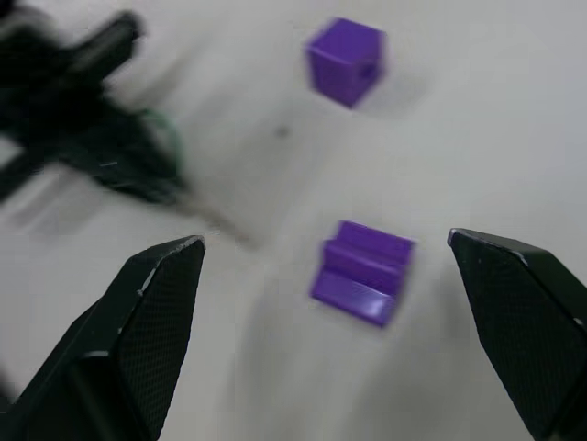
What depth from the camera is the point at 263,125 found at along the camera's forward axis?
0.19 metres

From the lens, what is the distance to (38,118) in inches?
5.95

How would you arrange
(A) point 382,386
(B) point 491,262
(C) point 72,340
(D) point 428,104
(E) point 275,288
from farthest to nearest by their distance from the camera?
1. (D) point 428,104
2. (E) point 275,288
3. (A) point 382,386
4. (B) point 491,262
5. (C) point 72,340

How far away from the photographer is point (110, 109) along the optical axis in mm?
165

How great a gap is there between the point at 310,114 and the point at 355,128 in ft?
0.08

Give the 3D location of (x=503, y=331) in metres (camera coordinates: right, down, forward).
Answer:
(0.046, 0.025, 0.078)

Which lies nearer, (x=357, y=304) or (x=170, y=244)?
(x=170, y=244)

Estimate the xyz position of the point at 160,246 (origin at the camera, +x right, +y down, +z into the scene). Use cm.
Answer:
(-3.2, 0.7, 8.7)

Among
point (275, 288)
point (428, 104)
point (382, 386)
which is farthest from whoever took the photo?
point (428, 104)

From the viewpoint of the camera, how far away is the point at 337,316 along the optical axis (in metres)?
0.13

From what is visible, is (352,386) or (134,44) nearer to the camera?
(352,386)

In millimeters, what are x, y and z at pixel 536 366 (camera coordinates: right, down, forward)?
(46, 28, 67)

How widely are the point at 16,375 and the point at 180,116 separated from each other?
143 millimetres

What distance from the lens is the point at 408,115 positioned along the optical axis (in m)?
0.17

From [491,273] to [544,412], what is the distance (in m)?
0.03

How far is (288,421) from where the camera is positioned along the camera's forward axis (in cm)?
11.8

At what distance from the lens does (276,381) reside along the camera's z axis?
12.5 centimetres

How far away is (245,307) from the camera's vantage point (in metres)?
0.14

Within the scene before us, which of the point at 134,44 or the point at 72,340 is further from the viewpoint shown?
the point at 134,44

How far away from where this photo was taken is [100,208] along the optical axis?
18.2 cm

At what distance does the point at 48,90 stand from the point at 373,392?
0.17 m

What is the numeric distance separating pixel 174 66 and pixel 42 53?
91mm

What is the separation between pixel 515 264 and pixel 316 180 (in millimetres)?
101
